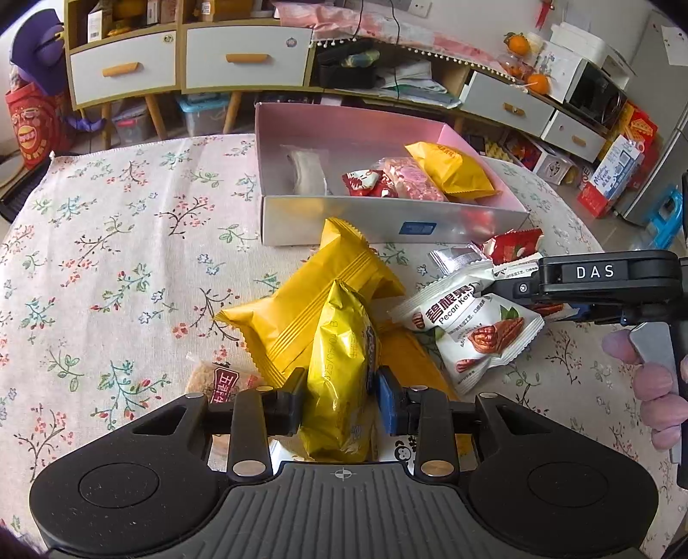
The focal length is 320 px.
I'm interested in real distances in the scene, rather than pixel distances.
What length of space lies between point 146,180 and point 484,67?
1.123 metres

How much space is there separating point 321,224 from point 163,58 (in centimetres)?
89.1

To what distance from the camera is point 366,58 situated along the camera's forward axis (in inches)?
29.79

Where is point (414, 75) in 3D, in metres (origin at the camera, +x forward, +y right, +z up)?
(0.885, 0.238, 0.758)

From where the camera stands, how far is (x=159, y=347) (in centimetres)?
17.5

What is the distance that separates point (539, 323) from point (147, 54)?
1.064 m

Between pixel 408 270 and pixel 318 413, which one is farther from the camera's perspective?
pixel 408 270

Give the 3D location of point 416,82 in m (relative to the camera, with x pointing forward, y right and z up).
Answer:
(0.889, 0.241, 0.724)

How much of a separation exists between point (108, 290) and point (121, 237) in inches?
2.16

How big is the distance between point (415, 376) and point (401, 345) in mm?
21

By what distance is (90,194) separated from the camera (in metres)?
0.239

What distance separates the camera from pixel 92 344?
163mm

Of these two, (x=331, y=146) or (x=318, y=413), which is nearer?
(x=318, y=413)

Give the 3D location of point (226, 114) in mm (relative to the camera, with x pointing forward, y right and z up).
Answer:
(878, -388, 599)

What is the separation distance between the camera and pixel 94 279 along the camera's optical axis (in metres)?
0.189

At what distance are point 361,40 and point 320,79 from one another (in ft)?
0.591

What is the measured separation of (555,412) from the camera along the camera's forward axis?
19.5 centimetres

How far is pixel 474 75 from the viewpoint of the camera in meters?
0.843

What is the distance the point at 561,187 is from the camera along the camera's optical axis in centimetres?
132.8

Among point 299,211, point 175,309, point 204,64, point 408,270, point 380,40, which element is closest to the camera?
point 175,309

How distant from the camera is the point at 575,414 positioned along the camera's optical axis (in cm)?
19.6

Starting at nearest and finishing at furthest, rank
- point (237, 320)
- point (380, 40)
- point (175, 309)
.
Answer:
1. point (237, 320)
2. point (175, 309)
3. point (380, 40)

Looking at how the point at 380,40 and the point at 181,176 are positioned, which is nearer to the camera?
the point at 181,176
